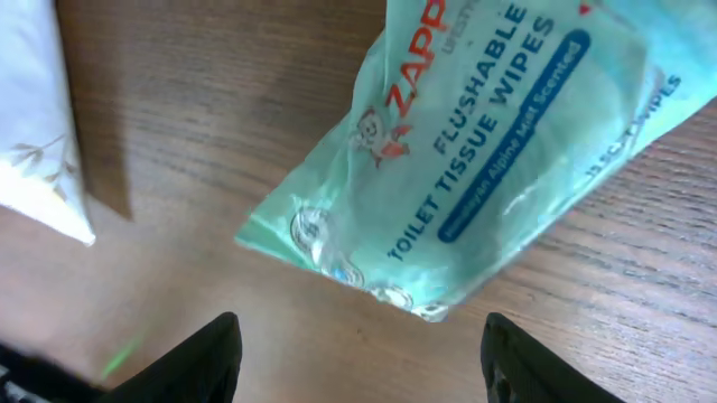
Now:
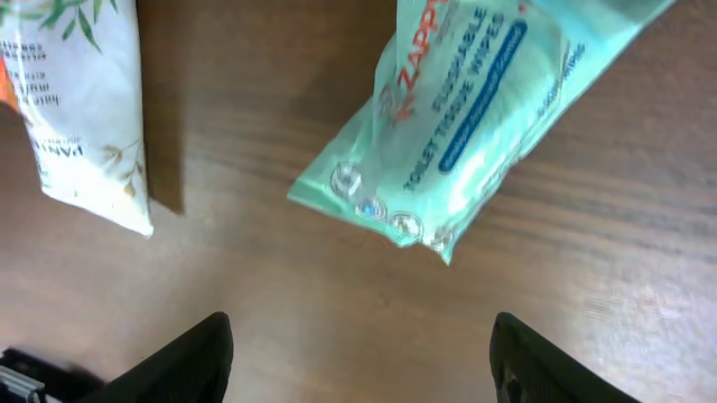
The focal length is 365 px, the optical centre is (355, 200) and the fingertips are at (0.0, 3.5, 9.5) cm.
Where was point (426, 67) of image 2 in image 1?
[428, 85]
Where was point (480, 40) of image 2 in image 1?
[512, 55]
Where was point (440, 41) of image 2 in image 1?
[451, 51]
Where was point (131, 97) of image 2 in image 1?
[50, 85]
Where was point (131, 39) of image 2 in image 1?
[41, 8]
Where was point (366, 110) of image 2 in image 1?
[342, 133]
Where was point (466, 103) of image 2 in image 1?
[485, 146]
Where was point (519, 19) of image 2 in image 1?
[578, 27]
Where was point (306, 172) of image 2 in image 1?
[259, 210]
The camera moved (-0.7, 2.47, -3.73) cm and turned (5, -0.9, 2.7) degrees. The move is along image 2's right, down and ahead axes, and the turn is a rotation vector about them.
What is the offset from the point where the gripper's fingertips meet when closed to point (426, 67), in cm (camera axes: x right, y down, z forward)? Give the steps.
Same point in image 1: (428, 85)
Lens distortion: small
Without the rotation = (428, 85) rotated by (-5, 0.9, -2.7) degrees = (428, 116)
Shift in y = 116 - 67 = 49 px
Pixels from centre = 116 - 200 = -84 px
Depth = (focal length · move down - pixels from centre · move ahead) / shift = (365 · 2.47 - (-84) · (-3.73)) / 49 = (901.55 - 313.32) / 49 = 588.23 / 49 = 12.0 cm
Right of the camera = (x - centre x) · depth / focal length = (426 - 355) · 12.0 / 365 = 2.3 cm
Down from the camera = (y - centre y) · depth / focal length = (67 - 200) · 12.0 / 365 = -4.4 cm
From the fingertips = (right, down, depth) - fingertips = (2.3, -4.4, 12.0) - (0.0, 3.5, 9.5) = (2.3, -7.9, 2.5) cm
Between the fingers? no
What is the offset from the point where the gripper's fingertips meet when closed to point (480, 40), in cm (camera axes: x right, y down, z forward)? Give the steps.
Same point in image 1: (512, 55)
Lens distortion: small
Without the rotation = (512, 55) rotated by (-5, 0.9, -2.7) degrees = (508, 83)
Shift in y = 83 - 40 = 43 px
Pixels from centre = 83 - 200 = -117 px
Depth = (focal length · move down - pixels from centre · move ahead) / shift = (365 · 2.47 - (-117) · (-3.73)) / 43 = (901.55 - 436.41) / 43 = 465.14 / 43 = 10.8 cm
Right of the camera = (x - centre x) · depth / focal length = (480 - 355) · 10.8 / 365 = 3.7 cm
Down from the camera = (y - centre y) · depth / focal length = (40 - 200) · 10.8 / 365 = -4.7 cm
From the fingertips = (right, down, depth) - fingertips = (3.7, -4.7, 10.8) - (0.0, 3.5, 9.5) = (3.7, -8.2, 1.3) cm
Between the fingers? no
